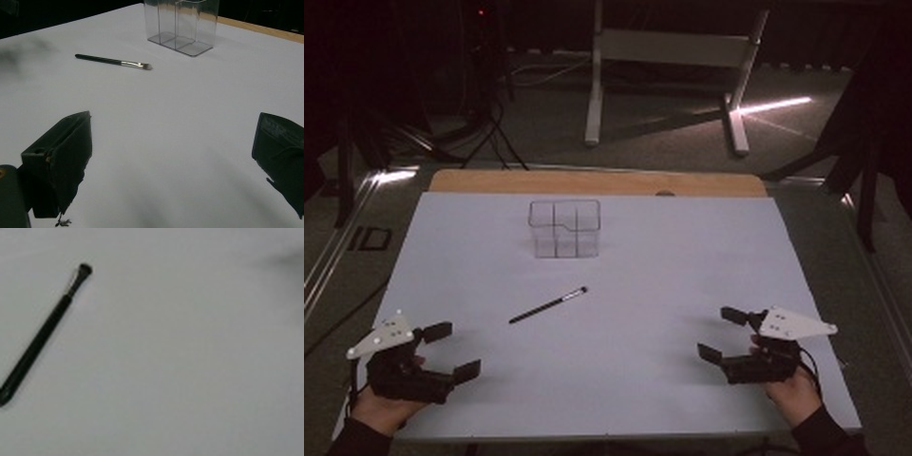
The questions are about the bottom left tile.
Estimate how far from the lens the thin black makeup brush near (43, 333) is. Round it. 0.25m.
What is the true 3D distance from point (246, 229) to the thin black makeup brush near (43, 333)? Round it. Approximately 0.34m.
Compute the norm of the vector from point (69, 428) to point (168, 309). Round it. The distance is about 0.14m.
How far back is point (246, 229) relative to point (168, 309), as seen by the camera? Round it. By about 0.19m.
